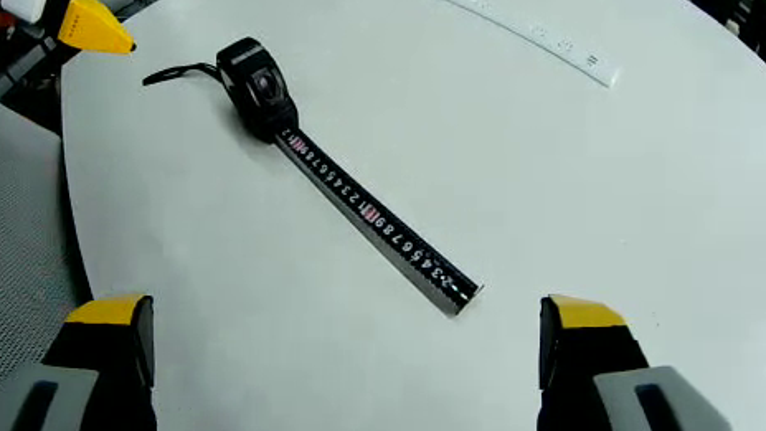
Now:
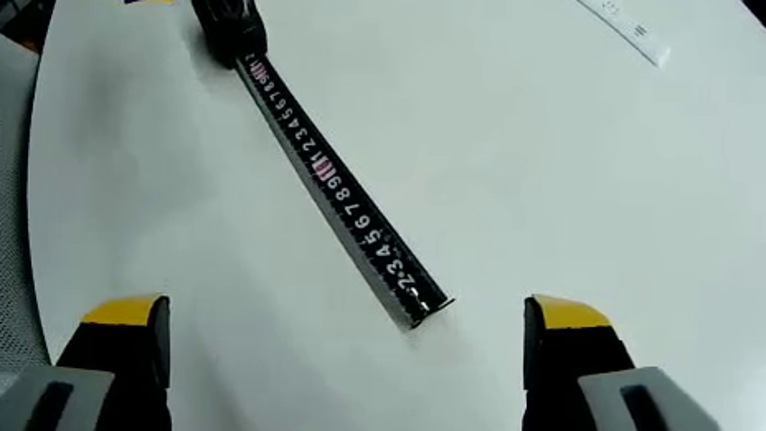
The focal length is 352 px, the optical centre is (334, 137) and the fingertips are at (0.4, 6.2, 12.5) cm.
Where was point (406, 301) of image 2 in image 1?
[451, 295]
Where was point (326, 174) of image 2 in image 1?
[372, 217]
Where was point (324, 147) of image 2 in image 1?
[367, 197]
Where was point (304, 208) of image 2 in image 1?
[359, 245]
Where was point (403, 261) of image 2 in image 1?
[442, 268]
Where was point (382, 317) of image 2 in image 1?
[433, 311]
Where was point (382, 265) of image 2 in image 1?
[428, 273]
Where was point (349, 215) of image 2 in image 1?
[396, 244]
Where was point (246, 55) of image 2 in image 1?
[283, 131]
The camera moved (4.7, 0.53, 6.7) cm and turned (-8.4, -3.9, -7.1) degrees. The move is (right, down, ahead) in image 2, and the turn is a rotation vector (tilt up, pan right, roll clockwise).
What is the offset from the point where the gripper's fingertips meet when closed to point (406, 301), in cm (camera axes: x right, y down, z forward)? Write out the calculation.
Match in image 1: (451, 295)
Lens distortion: too large to triangulate
Depth by eye ≈ 15.5 cm
Right of the camera ≈ 3.5 cm
Down from the camera ≈ 7.9 cm
Offset = (right, down, depth) − fingertips = (3.5, 7.9, 15.5) − (0.4, 6.2, 12.5) = (3.1, 1.7, 3.0) cm
If I closed now, would that point be between the fingertips? no
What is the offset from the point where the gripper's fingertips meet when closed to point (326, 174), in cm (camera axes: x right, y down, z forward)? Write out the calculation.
Match in image 1: (372, 217)
Lens distortion: small
With the camera's turn undone = (372, 217) rotated by (8.4, 3.9, 7.1) degrees = (388, 170)
Disparity in x = 388 − 326 = 62 px
Pixels from centre = 388 − 334 = 54 px
Depth = (focal length × move right − pixels from centre × move ahead) / disparity = (352 × 4.7 − 54 × 6.7) / 62 = (1654.4 − 361.8) / 62 = 1292.6 / 62 = 20.8 cm
Right of the camera = (x − centre x) × depth / focal length = (326 − 334) × 20.8 / 352 = -0.5 cm
Down from the camera = (y − centre y) × depth / focal length = (174 − 137) × 20.8 / 352 = 2.2 cm
Offset = (right, down, depth) − fingertips = (-0.5, 2.2, 20.8) − (0.4, 6.2, 12.5) = (-0.9, -4.0, 8.3) cm
If I closed now, would that point be between the fingertips? no
